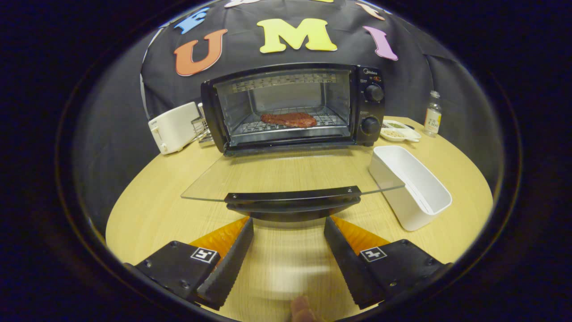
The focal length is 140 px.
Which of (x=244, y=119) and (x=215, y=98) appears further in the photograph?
(x=244, y=119)

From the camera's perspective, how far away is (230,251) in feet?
0.26

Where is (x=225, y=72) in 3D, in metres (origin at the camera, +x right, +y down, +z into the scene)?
(-0.284, -0.459, 0.457)

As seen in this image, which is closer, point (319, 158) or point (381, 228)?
point (381, 228)

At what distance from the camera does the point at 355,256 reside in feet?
0.22

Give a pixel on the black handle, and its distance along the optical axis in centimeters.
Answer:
(292, 199), 11.0 centimeters

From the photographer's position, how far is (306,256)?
4.45 inches

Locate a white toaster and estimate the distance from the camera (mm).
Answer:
(172,127), 336 mm

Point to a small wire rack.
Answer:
(203,129)

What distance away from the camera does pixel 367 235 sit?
0.09 meters

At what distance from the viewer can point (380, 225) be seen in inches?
5.22

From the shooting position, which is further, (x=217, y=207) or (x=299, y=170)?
(x=299, y=170)

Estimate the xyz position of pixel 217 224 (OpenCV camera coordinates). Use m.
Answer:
(-0.092, 0.088, 0.149)

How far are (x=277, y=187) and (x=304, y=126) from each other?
137 mm

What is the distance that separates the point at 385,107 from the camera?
0.56 meters

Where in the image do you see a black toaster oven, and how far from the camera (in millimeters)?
[295, 105], 411 millimeters

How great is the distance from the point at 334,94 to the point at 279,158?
0.23 metres

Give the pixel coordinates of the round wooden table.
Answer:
(152, 210)

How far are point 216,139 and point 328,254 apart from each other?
277 millimetres

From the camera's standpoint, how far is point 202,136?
42.5cm

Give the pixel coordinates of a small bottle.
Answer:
[432,114]

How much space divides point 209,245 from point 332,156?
0.827ft

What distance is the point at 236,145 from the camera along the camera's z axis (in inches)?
10.65
